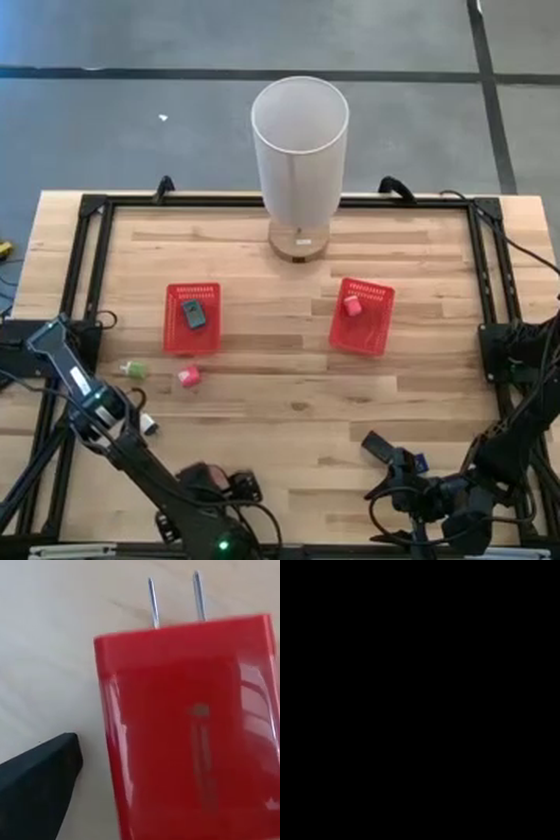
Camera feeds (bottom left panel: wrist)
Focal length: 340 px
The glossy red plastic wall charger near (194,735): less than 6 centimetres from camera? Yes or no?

no

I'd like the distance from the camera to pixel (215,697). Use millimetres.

75 millimetres

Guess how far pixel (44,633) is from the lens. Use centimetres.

9.8 centimetres

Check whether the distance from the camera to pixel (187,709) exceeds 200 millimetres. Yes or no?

no

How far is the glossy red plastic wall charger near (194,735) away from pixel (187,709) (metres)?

0.006 metres

